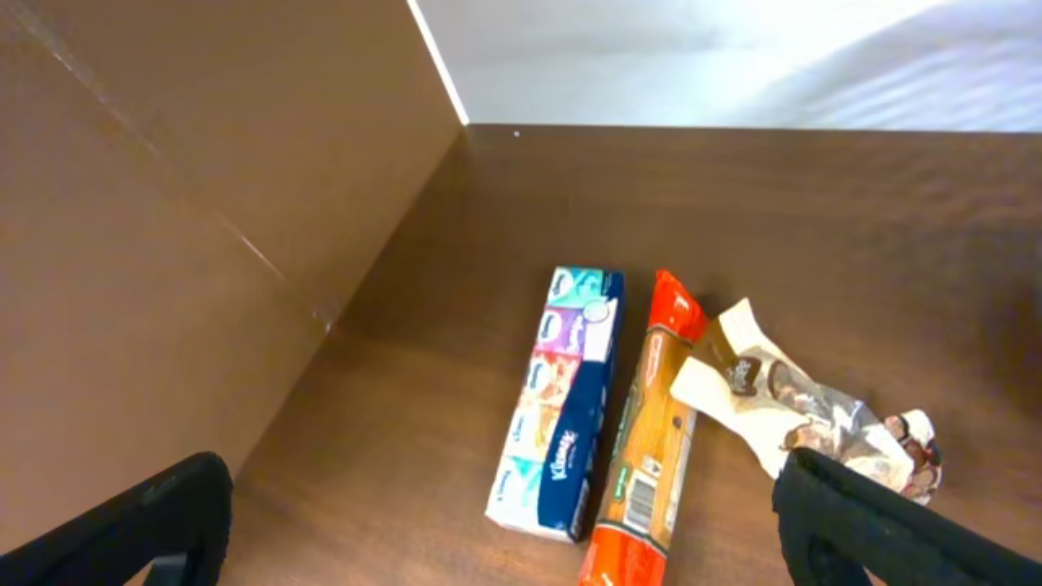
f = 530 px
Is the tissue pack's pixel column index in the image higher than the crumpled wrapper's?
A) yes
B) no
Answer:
B
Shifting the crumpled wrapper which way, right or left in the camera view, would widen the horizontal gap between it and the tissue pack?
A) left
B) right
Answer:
B
